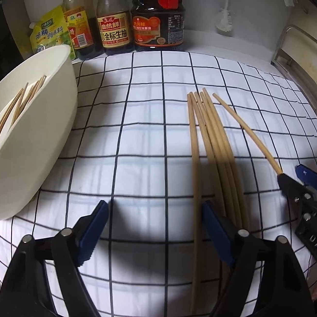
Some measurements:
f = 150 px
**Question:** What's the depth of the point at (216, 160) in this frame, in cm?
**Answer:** Close to 13.8cm.

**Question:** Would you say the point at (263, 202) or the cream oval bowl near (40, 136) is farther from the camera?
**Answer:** The farther one is the point at (263, 202).

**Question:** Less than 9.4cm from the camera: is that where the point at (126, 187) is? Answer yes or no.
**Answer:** no

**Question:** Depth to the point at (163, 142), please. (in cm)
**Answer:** Looks like 14.9cm.

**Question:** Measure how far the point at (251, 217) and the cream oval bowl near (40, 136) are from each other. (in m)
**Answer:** They're about 0.200m apart.

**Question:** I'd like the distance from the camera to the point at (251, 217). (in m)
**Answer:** 0.113m.

